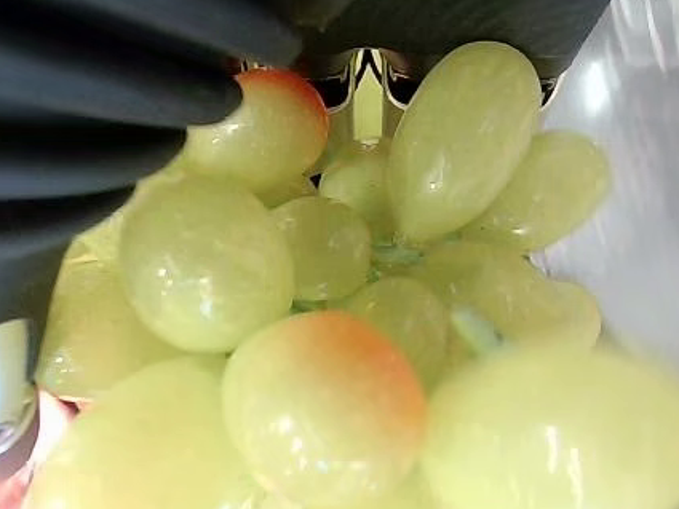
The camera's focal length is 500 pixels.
From where the picture was taken, the spot at (138, 203) is about 0.087 m away.
Taking depth into account, the spot at (585, 209) and the spot at (253, 393) are 0.077 m apart.
From where the picture was taken, the spot at (513, 254) is about 0.100 m away.
The camera sees the spot at (373, 332) at a depth of 0.079 m.
From the viewpoint of this photo, the spot at (166, 402) is 0.080 m away.
Measured point to point, the spot at (513, 254) and the spot at (138, 203) are 0.069 m apart.
The estimated depth of the spot at (253, 393) from the camera is 0.070 m.
